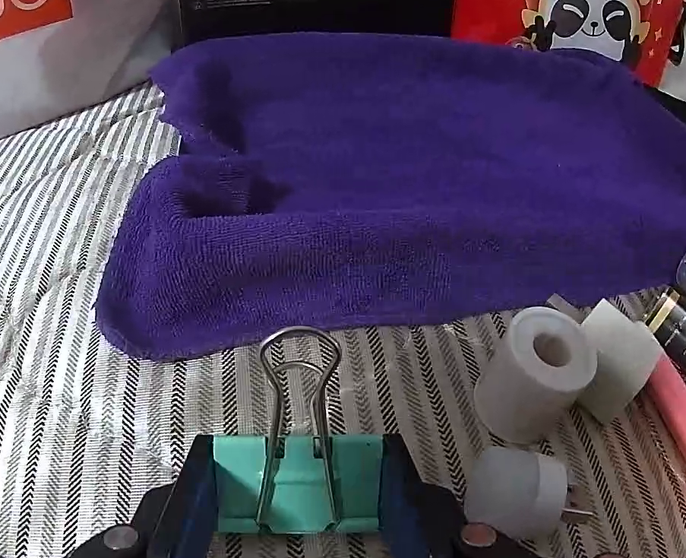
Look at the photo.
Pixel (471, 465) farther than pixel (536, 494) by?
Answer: 0.027 meters
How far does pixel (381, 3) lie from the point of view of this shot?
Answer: 0.310 meters
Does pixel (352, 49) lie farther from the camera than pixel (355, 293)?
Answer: Yep
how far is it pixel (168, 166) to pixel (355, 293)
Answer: 0.077 meters
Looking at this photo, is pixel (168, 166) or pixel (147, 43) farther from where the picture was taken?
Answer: Pixel (147, 43)
